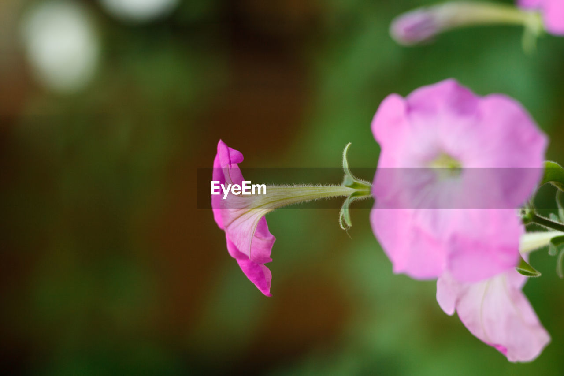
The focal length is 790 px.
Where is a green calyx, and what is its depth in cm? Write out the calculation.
Position in the image: (354, 196)
Edge pixels: (346, 229), (350, 143)
Span in the image = √((350 - 346)² + (229 - 143)²) = 86 px
True span ≈ 2.6 cm
Depth = focal length × true span / span in the image = 790 × 2.6 / 86 = 23.9 cm
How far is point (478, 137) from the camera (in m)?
0.19
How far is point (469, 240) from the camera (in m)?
0.19
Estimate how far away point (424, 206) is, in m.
0.20
